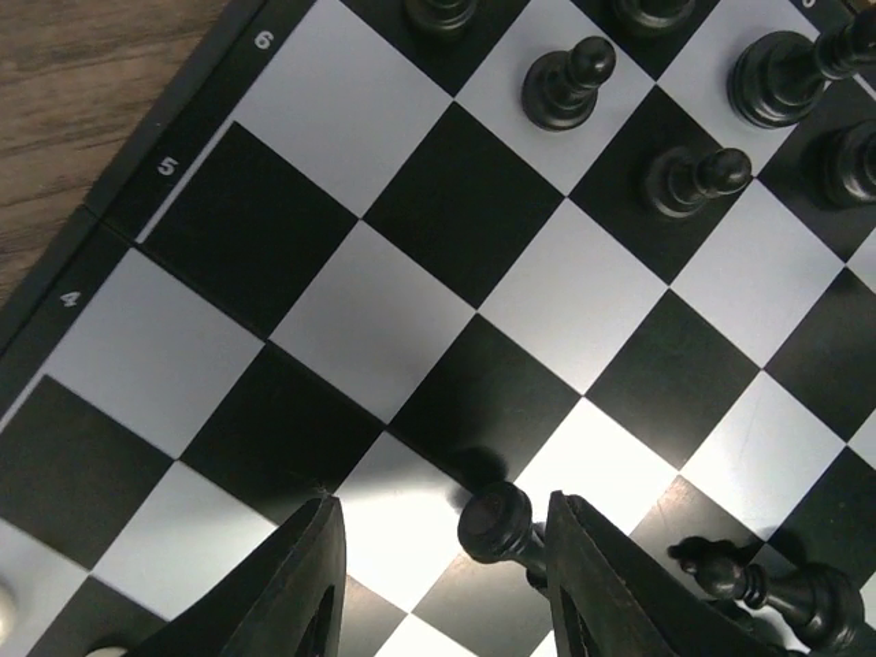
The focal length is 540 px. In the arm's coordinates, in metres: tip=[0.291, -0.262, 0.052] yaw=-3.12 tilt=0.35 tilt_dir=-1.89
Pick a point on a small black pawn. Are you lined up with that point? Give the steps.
Small black pawn: at (682, 184)
Going straight down, the gripper lands at: (432, 474)
Error right in the picture ~ 0.051 m
Error up in the picture ~ 0.063 m
Picture right, in the arm's axes = (cos(yaw), sin(yaw)) = (cos(-3.12), sin(-3.12)) = (-1.000, -0.022)
Picture up, in the arm's axes = (-sin(yaw), cos(yaw)) = (0.022, -1.000)
Move = error right * picture right + error up * picture up = 0.051 * (-1.000, -0.022) + 0.063 * (0.022, -1.000) = (-0.050, -0.064) m
Target = tip + move = (0.291, -0.262) + (-0.050, -0.064) = (0.241, -0.326) m
Distance to move = sqrt((-0.050)**2 + (-0.064)**2) = 0.081 m
Lined up (within 0.02 m)? 0.081 >= 0.02, so no
